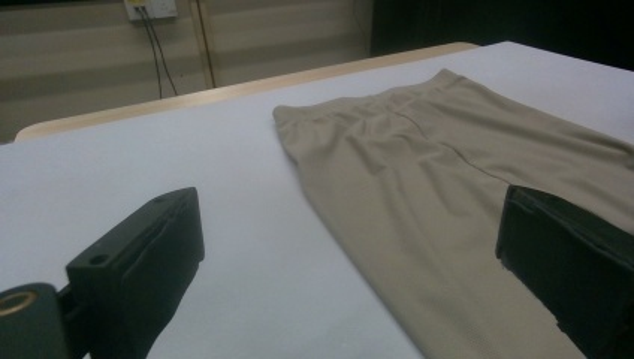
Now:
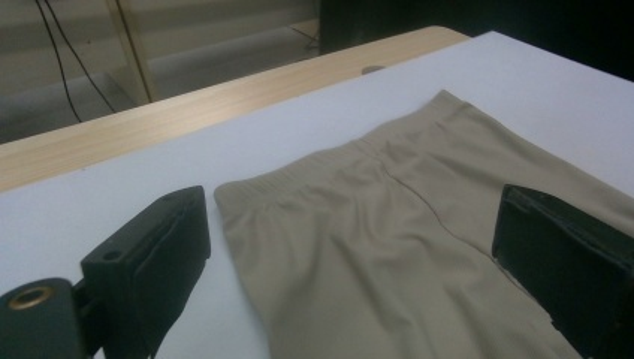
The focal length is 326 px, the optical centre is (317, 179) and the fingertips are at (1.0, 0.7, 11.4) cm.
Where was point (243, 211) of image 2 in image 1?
[290, 119]
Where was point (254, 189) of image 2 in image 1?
[298, 111]
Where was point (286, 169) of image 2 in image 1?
[320, 104]
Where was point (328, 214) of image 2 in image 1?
[345, 126]
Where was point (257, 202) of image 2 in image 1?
[299, 117]
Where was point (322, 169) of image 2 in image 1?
[344, 105]
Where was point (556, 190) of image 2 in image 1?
[524, 125]
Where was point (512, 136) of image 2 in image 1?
[494, 95]
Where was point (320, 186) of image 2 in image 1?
[342, 112]
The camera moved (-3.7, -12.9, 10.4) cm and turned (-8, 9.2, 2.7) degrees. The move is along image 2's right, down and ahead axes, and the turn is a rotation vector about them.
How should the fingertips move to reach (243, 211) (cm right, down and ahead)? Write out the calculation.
Same point in image 1: (290, 119)
Lens distortion: small
Corrected for the turn = (290, 119) rotated by (8, -9.2, -2.7) degrees = (230, 71)
Disparity in y = 71 - 211 = -140 px
Pixels from centre = 71 - 179 = -108 px
Depth = (focal length * move down - pixels from centre * move ahead) / disparity = (326 * (-12.9) - (-108) * 10.4) / (-140) = (-4205.4 - (-1123.2)) / (-140) = -3082.2 / (-140) = 22.0 cm
Right of the camera = (x - centre x) * depth / focal length = (243 - 317) * 22.0 / 326 = -5.0 cm
Down from the camera = (y - centre y) * depth / focal length = (211 - 179) * 22.0 / 326 = 2.2 cm
From the fingertips = (right, down, depth) - fingertips = (-5.0, 2.2, 22.0) - (1.0, 0.7, 11.4) = (-6.0, 1.5, 10.6) cm
Between the fingers? no
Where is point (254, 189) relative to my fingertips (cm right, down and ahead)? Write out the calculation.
Same point in image 1: (298, 111)
Lens distortion: small
Corrected for the turn = (298, 111) rotated by (8, -9.2, -2.7) degrees = (238, 62)
Disparity in y = 62 - 189 = -127 px
Pixels from centre = 62 - 179 = -117 px
Depth = (focal length * move down - pixels from centre * move ahead) / disparity = (326 * (-12.9) - (-117) * 10.4) / (-127) = (-4205.4 - (-1216.8)) / (-127) = -2988.6 / (-127) = 23.5 cm
Right of the camera = (x - centre x) * depth / focal length = (254 - 317) * 23.5 / 326 = -4.5 cm
Down from the camera = (y - centre y) * depth / focal length = (189 - 179) * 23.5 / 326 = 0.7 cm
From the fingertips = (right, down, depth) - fingertips = (-4.5, 0.7, 23.5) - (1.0, 0.7, 11.4) = (-5.5, 0.0, 12.1) cm
Between the fingers? no
